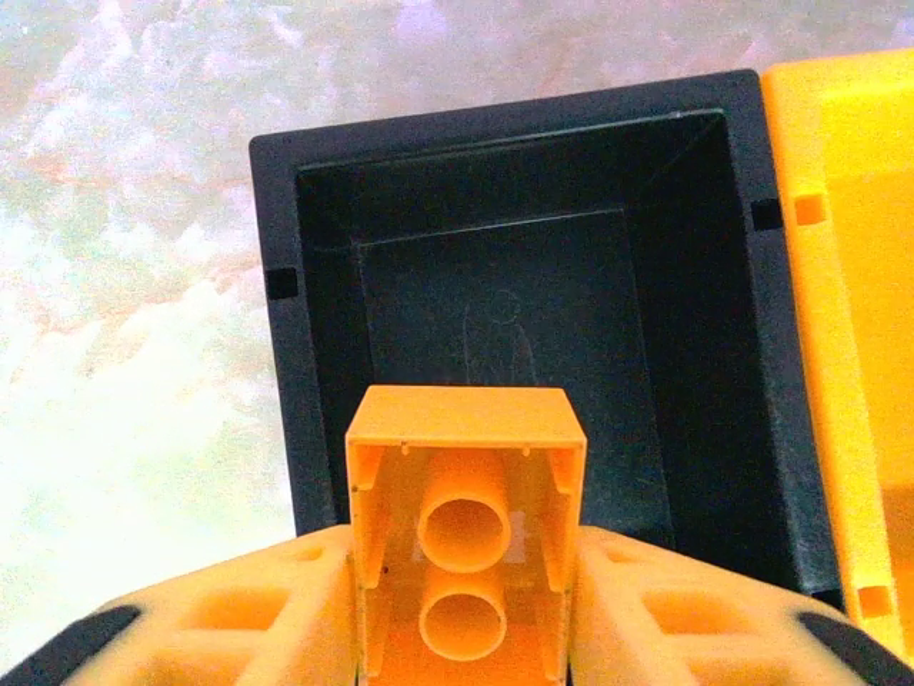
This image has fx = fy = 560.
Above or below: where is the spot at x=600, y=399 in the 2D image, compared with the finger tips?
above
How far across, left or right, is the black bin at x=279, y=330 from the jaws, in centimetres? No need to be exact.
4 centimetres left
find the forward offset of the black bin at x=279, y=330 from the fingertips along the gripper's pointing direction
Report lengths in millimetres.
43 millimetres
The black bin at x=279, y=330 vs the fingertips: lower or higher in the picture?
higher
